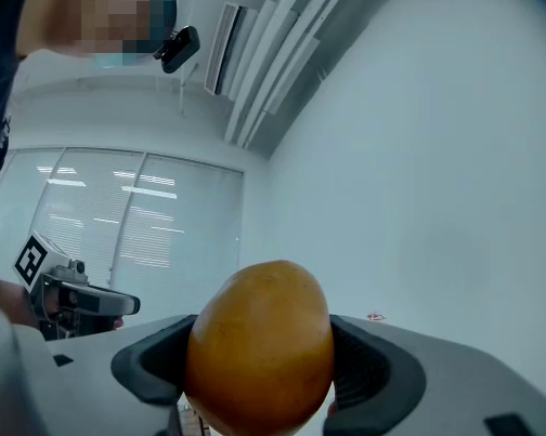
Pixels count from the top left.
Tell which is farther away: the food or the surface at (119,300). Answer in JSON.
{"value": "surface at (119,300)"}

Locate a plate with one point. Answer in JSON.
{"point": null}

